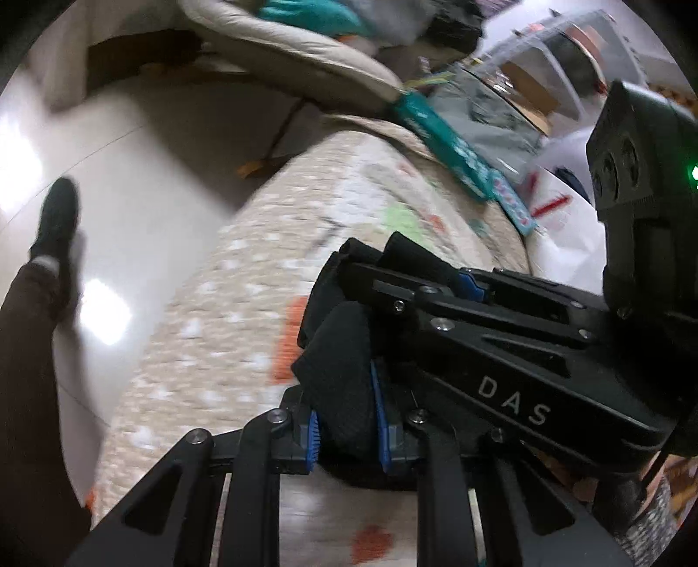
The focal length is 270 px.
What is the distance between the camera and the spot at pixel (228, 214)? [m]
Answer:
0.600 m
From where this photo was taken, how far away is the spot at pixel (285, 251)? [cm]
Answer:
23.3 cm
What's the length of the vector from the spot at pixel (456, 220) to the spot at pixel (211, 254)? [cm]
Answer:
49.7 cm
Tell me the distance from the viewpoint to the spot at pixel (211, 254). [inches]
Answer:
8.6 in
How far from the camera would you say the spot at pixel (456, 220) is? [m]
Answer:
0.539 m
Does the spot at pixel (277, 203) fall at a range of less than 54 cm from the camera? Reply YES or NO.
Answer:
YES
